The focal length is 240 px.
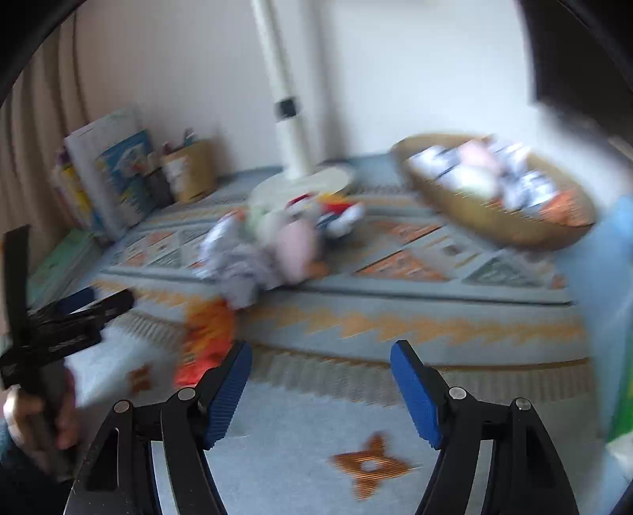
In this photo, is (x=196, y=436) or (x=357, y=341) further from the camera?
(x=357, y=341)

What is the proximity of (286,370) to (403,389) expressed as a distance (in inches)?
3.68

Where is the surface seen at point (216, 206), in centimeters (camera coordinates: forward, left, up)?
(43.2, 19.9, 14.0)

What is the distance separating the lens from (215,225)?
375 mm

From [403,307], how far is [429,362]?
50 millimetres

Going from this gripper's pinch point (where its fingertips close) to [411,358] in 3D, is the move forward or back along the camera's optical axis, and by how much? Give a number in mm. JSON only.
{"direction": "back", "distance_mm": 37}

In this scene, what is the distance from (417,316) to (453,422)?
0.391ft

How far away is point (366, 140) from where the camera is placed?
37.0 cm

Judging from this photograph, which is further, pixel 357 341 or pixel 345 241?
pixel 345 241

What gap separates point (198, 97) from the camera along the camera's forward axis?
35.4 centimetres

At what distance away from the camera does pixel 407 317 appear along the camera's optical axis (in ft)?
0.566

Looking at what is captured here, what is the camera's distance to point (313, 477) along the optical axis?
10.6 cm

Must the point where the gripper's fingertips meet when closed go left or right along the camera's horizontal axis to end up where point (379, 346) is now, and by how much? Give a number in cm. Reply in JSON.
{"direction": "right", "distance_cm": 4.1}

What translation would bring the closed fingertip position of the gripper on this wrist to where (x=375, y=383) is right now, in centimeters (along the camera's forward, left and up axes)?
(1.4, -3.5, -3.0)

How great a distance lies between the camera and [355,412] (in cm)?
13.2

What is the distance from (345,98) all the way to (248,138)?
203 millimetres

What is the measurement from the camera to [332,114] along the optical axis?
35.0 centimetres

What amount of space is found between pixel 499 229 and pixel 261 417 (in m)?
0.223

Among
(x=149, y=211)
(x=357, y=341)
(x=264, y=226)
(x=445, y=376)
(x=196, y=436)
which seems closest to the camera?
(x=196, y=436)

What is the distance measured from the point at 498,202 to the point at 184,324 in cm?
34.9

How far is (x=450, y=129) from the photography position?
0.305 metres

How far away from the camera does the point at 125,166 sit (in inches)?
16.11

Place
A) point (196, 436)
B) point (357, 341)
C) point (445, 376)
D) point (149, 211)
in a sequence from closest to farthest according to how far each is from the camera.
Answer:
point (196, 436) → point (445, 376) → point (357, 341) → point (149, 211)

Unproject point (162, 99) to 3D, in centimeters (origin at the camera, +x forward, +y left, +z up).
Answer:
(36.4, 36.6, 41.7)

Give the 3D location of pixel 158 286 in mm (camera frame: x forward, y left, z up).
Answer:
(285, 222, -11)

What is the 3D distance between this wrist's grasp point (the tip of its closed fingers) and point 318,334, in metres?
0.049

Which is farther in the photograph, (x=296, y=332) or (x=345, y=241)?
(x=345, y=241)
